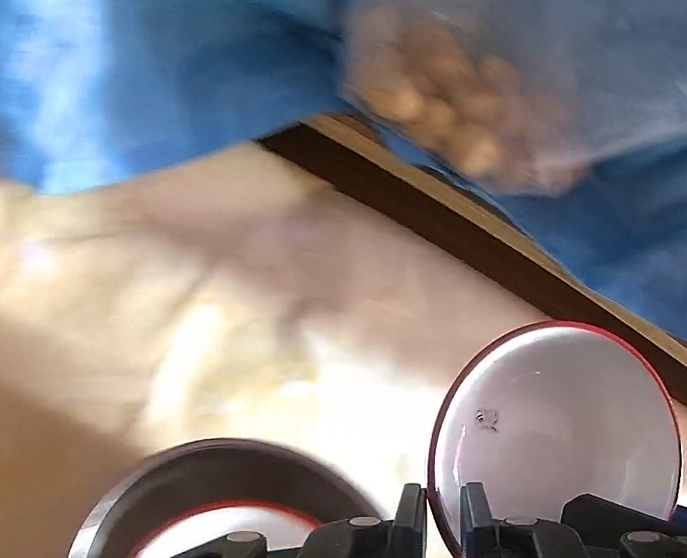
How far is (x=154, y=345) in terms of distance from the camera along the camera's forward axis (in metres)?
0.257

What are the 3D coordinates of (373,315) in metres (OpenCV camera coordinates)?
(0.017, 0.020, 0.310)

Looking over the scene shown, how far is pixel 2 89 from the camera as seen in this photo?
18.9 centimetres

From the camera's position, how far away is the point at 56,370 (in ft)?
0.763

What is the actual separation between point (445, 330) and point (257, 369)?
11.4 centimetres

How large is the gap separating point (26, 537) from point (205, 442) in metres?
0.094

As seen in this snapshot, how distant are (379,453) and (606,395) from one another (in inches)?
4.97

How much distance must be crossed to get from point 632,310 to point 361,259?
0.530ft

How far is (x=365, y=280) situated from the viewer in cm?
32.2

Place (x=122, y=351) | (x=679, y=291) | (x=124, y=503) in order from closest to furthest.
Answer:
(x=124, y=503) → (x=122, y=351) → (x=679, y=291)

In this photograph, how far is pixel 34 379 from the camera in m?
0.226

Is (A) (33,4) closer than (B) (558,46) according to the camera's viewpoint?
Yes

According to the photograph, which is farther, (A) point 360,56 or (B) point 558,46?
(A) point 360,56

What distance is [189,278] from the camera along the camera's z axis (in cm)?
28.6

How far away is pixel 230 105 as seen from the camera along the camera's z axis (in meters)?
0.305

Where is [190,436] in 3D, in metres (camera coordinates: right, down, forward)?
(-0.070, 0.068, 0.237)

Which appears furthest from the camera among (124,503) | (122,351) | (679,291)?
(679,291)

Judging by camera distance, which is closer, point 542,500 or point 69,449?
point 542,500

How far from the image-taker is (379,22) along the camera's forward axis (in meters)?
0.245

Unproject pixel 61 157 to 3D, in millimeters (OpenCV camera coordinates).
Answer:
(-129, -58, 227)

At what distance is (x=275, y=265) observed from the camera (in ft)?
1.018

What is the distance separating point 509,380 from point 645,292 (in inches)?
7.15

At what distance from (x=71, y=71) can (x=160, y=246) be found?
0.369 ft
